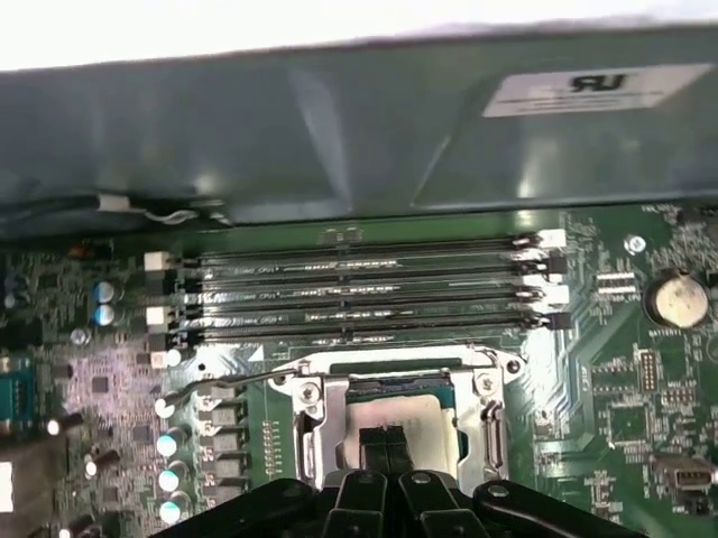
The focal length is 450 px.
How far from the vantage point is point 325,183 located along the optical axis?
0.130 metres

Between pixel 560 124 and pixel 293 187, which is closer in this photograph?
pixel 560 124

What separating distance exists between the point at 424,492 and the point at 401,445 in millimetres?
37

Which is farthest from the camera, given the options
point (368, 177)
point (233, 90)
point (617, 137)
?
point (368, 177)

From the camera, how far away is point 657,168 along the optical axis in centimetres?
12.9

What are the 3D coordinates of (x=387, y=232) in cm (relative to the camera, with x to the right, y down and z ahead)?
(1.2, -1.7, 18.0)

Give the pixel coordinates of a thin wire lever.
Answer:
(230, 382)

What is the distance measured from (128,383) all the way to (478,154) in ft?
0.532

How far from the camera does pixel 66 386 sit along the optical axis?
0.182 meters

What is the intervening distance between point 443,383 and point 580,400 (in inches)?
2.23

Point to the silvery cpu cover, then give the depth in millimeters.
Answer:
[312,430], 173 millimeters

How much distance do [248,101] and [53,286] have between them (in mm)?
158

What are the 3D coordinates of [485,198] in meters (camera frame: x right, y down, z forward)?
(0.046, -0.027, 0.161)

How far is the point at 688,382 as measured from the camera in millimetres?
177

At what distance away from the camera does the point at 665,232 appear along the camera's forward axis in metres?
0.179

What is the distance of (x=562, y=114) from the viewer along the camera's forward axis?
8.1 centimetres

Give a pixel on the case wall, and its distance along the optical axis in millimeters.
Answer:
[338,124], 83 millimeters

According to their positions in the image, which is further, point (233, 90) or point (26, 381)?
point (26, 381)

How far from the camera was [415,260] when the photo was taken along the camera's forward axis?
0.179 metres

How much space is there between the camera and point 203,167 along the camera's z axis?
0.111m

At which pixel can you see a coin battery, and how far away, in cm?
[675, 300], 17.2 cm
